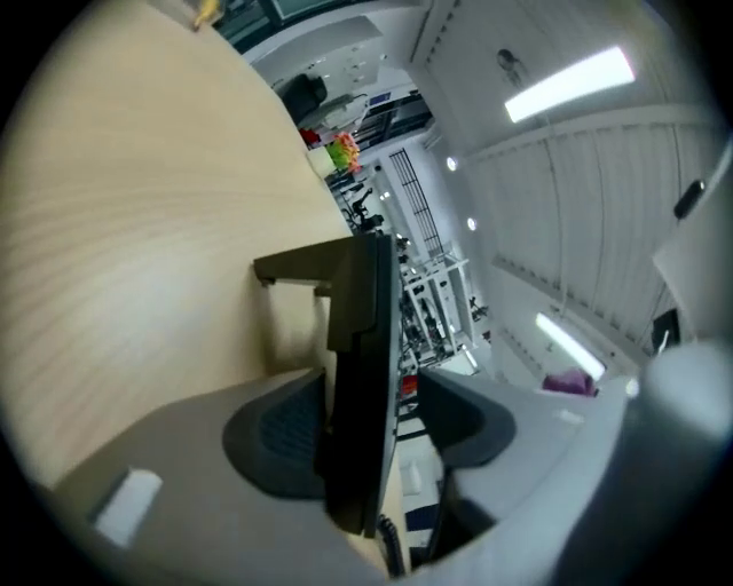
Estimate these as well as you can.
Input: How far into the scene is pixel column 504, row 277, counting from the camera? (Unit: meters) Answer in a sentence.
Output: It's roughly 2.62 m from the lens.
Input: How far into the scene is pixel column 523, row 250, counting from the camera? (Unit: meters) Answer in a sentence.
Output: It's roughly 1.97 m from the lens.
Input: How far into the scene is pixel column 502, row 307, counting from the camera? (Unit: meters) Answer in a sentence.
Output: It's roughly 3.07 m from the lens.
